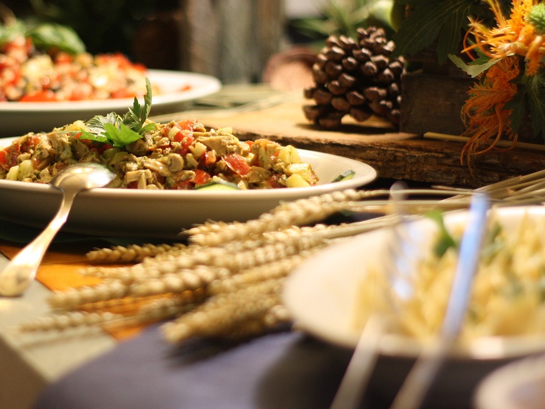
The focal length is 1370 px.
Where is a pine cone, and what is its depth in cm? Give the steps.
Location: (355, 80)
Opposite edges: (311, 121), (394, 43)
Apparent span = √((394 − 311)² + (121 − 43)²) = 114 px
Physical span ≈ 10.9 cm
Depth = focal length × physical span / apparent span = 1370 × 10.9 / 114 = 131.0 cm
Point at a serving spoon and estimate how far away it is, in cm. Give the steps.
Location: (42, 241)
Opposite edges: (2, 295), (95, 164)
Apparent span = √((95 − 2)² + (295 − 164)²) = 161 px
Physical span ≈ 11.4 cm
Depth = focal length × physical span / apparent span = 1370 × 11.4 / 161 = 97.0 cm
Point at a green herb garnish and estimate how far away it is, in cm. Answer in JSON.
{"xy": [10, 34], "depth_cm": 162.4}
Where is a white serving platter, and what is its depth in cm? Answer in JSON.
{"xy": [132, 202], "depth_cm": 100.4}
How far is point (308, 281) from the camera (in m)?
0.802
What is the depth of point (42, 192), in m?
1.022
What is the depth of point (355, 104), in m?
1.310
